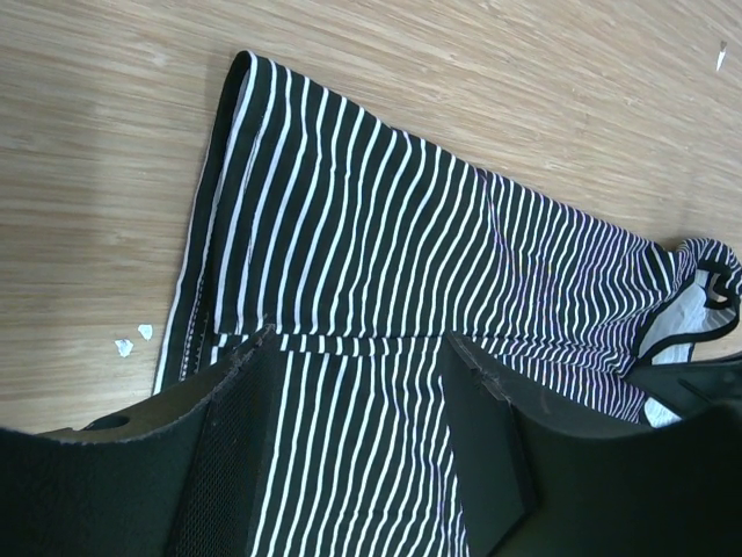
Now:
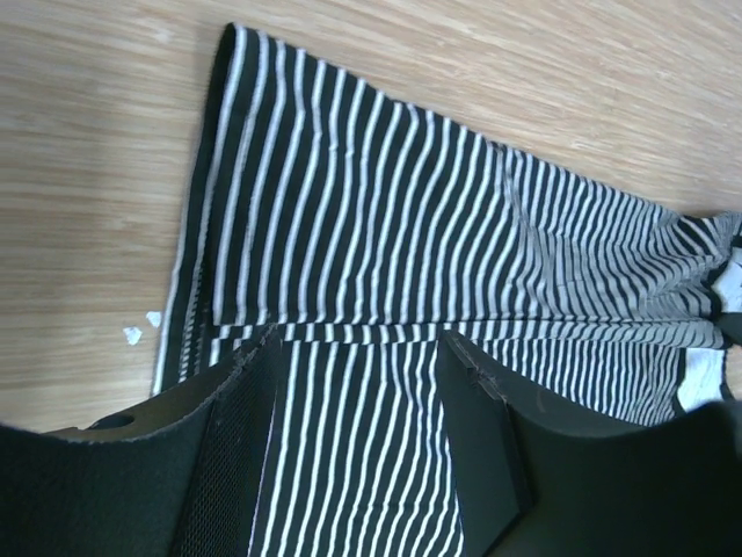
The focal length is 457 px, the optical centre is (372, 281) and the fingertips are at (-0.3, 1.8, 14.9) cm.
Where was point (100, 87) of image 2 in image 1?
[98, 108]
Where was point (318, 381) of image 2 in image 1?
[310, 390]
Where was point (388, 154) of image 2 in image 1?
[383, 178]
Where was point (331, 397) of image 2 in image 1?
[321, 406]
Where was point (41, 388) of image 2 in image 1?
[33, 399]
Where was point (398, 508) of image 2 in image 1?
[382, 515]
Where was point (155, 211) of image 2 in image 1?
[149, 227]
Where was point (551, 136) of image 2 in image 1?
[526, 157]
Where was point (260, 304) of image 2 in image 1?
[258, 314]
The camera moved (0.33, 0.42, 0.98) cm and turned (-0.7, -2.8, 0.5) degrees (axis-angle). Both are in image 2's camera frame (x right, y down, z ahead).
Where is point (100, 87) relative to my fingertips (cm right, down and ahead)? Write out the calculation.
Same point in image 1: (98, 108)
Lens distortion: small
With the camera's turn undone = (98, 108) rotated by (0.7, 2.8, -0.5) degrees = (125, 109)
Disparity in x = 125 − 100 = 25 px
Pixels from centre = 125 − 372 = -247 px
Depth = (focal length × move right − pixels from centre × move ahead) / disparity = (457 × 0.33 − (-247) × 0.98) / 25 = (150.81 − (-242.06)) / 25 = 392.87 / 25 = 15.7 cm
Right of the camera ≈ -9.5 cm
Down from the camera ≈ -6.7 cm
From the fingertips = (right, down, depth) − fingertips = (-9.5, -6.7, 15.7) − (-0.3, 1.8, 14.9) = (-9.2, -8.5, 0.8) cm
Would closing now pinch that exact spot? no
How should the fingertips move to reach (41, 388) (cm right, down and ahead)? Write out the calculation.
Same point in image 1: (33, 399)
Lens distortion: small
With the camera's turn undone = (33, 399) rotated by (0.7, 2.8, -0.5) degrees = (68, 392)
Disparity in x = 68 − 41 = 27 px
Pixels from centre = 68 − 372 = -304 px
Depth = (focal length × move right − pixels from centre × move ahead) / disparity = (457 × 0.33 − (-304) × 0.98) / 27 = (150.81 − (-297.92)) / 27 = 448.73 / 27 = 16.6 cm
Right of the camera ≈ -12.2 cm
Down from the camera ≈ 3.9 cm
From the fingertips = (right, down, depth) − fingertips = (-12.2, 3.9, 16.6) − (-0.3, 1.8, 14.9) = (-11.9, 2.1, 1.7) cm
Would closing now pinch that exact spot? no
